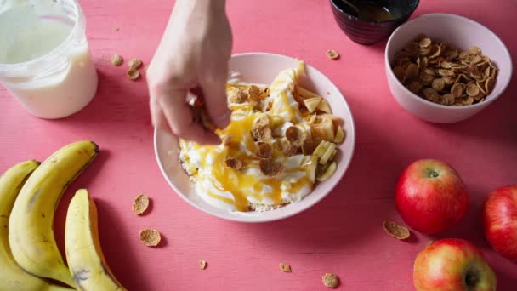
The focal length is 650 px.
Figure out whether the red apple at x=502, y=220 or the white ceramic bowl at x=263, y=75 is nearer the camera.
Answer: The red apple.
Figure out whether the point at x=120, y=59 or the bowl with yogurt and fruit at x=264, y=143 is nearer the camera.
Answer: The bowl with yogurt and fruit at x=264, y=143.
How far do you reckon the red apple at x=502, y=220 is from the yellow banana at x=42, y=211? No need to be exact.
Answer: 41 centimetres.
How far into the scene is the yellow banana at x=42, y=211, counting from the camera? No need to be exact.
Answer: 60 centimetres.
